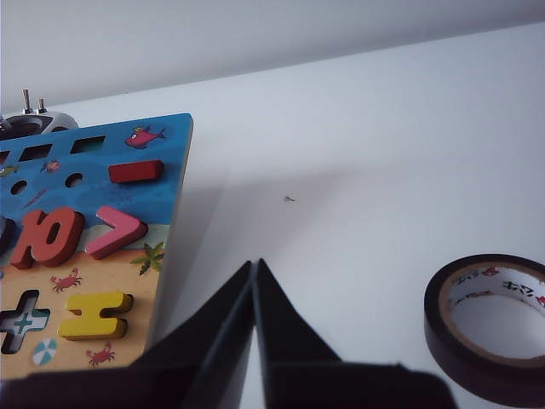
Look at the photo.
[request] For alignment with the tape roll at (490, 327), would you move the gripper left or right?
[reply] right
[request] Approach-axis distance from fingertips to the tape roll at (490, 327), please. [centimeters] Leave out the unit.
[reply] 2.0
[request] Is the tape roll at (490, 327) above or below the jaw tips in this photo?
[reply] below
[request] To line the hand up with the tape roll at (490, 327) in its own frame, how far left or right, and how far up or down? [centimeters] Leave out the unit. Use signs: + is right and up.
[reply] 10.3, -4.3
